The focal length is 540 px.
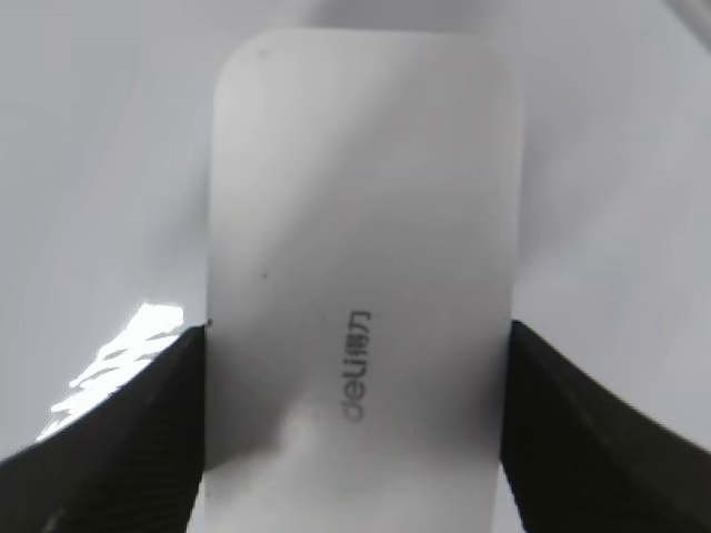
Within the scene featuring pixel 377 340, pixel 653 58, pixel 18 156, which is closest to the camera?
pixel 377 340

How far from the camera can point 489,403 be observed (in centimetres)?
10.8

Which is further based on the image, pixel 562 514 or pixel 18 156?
pixel 18 156

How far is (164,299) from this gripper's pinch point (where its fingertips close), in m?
0.100

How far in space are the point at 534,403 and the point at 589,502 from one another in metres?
0.021

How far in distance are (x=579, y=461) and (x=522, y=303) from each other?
143 millimetres

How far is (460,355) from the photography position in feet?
0.347

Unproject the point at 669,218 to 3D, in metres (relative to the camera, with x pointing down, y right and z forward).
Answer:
(-0.011, 0.126, 0.223)

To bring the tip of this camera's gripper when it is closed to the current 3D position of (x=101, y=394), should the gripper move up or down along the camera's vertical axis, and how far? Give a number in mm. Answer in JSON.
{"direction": "down", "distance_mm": 28}

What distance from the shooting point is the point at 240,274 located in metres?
0.105

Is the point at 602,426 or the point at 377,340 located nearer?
the point at 602,426

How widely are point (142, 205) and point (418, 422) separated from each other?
0.421ft

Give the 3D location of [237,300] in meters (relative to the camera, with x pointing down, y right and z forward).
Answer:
(0.010, -0.023, 0.105)

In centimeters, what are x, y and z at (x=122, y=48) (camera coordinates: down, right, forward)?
(-6.5, -7.7, 18.0)

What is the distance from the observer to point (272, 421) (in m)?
0.106

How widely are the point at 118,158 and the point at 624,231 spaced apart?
193mm

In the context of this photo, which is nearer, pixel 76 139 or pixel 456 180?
pixel 456 180

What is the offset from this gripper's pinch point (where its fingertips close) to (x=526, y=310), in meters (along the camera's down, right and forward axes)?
(0.000, 0.068, 0.097)

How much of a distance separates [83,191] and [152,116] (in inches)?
1.36

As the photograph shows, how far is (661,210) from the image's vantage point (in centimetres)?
22.2

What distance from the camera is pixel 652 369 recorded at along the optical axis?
231 millimetres

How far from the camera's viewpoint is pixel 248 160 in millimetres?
105

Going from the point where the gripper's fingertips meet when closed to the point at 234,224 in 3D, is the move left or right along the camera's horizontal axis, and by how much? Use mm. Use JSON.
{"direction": "left", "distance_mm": 23}

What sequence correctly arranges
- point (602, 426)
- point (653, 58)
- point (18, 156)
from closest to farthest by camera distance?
point (602, 426)
point (18, 156)
point (653, 58)

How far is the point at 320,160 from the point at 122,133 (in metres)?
0.109

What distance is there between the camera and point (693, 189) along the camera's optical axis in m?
0.223

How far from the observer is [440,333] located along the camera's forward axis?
105 mm
